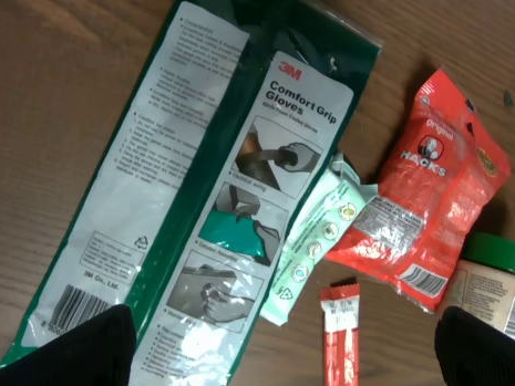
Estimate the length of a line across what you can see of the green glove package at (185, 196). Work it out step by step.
True span ≈ 12.6 cm
Opposite edges: (103, 157), (282, 243)
Span in the image = √((282 - 103)² + (243 - 157)²) = 199 px
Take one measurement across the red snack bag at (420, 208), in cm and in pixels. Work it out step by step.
True span ≈ 15.4 cm
Opposite edges: (382, 280), (474, 112)
Span in the image = √((474 - 382)² + (280 - 112)²) = 192 px
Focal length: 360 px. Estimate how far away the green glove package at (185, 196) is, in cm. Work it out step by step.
Distance from the camera = focal length × true span / span in the image = 360 × 12.6 / 199 = 22.8 cm
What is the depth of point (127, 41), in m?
0.232
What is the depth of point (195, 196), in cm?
22.9
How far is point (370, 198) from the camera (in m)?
0.264
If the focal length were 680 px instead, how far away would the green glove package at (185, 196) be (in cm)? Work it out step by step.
Distance from the camera = focal length × true span / span in the image = 680 × 12.6 / 199 = 43.1 cm
